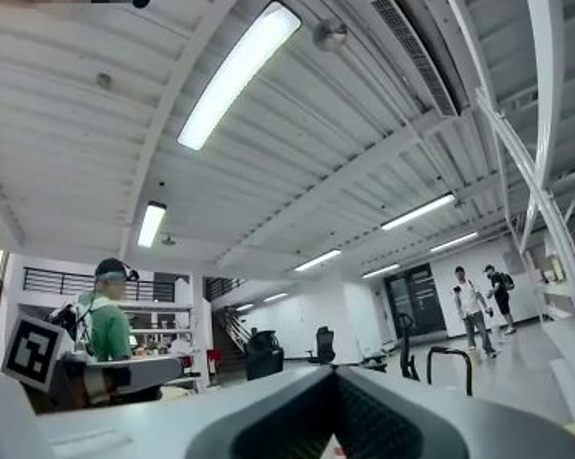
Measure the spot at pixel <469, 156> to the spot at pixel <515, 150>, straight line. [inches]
Around 94.4 in.
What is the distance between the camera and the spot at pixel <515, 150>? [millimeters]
I'd say 669 mm.
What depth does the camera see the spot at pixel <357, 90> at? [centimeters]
Around 179.8 cm.
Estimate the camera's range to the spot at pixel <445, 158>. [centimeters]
I'd estimate 253.2 cm.
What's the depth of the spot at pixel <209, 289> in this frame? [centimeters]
Its depth is about 577.6 cm.
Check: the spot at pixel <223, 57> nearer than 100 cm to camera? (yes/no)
no
